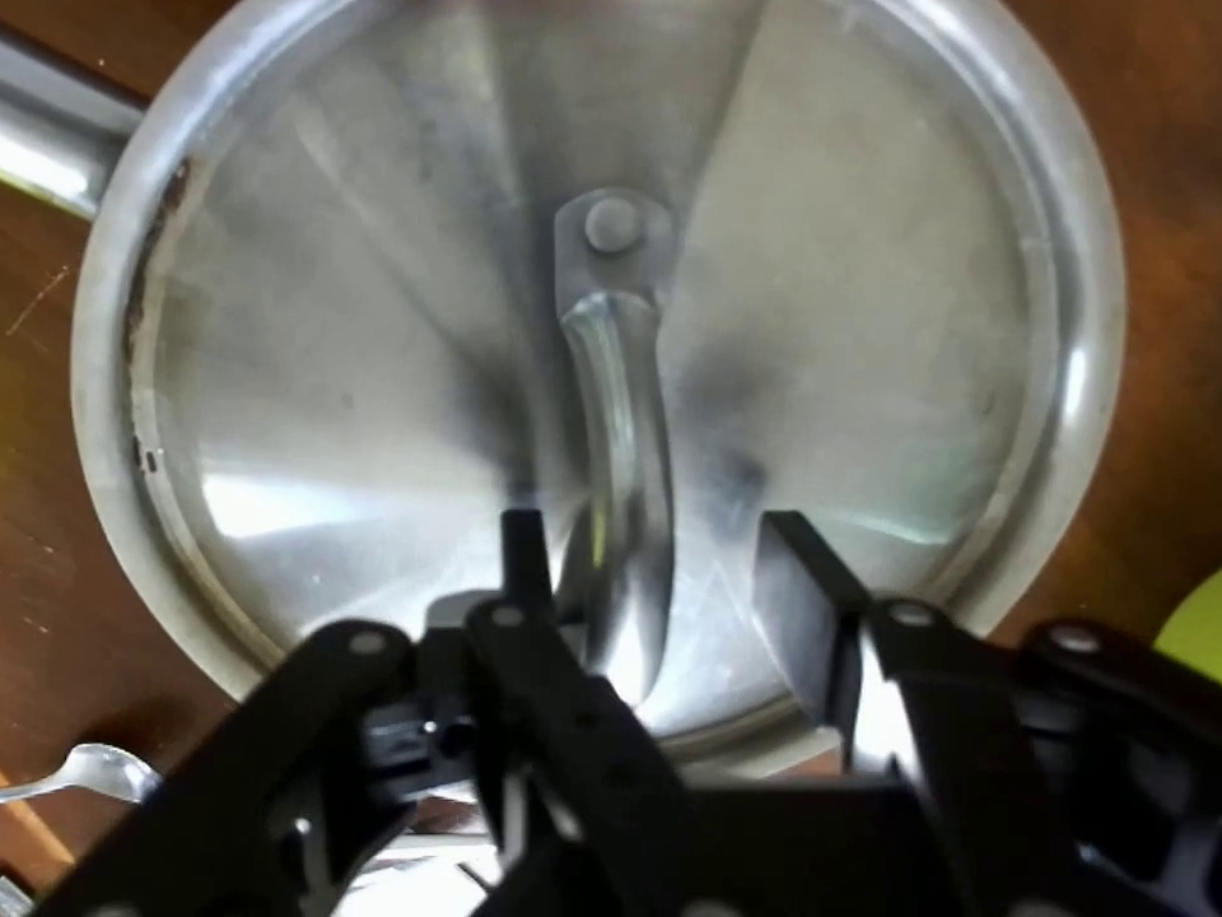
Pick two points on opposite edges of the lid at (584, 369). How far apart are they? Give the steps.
Real span ≈ 18.0 cm
Opposite edges: (130, 369), (1116, 369)
Span in the image = 1116 − 130 = 986 px
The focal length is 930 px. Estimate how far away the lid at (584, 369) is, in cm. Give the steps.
Distance = focal length × real span ÷ span in the image = 930 × 18.0 ÷ 986 = 17.0 cm
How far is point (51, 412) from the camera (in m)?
0.270
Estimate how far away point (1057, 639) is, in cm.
11.7
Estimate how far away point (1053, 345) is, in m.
0.170
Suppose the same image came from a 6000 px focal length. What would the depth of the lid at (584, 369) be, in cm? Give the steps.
Distance = focal length × real span ÷ span in the image = 6000 × 18.0 ÷ 986 = 109.5 cm
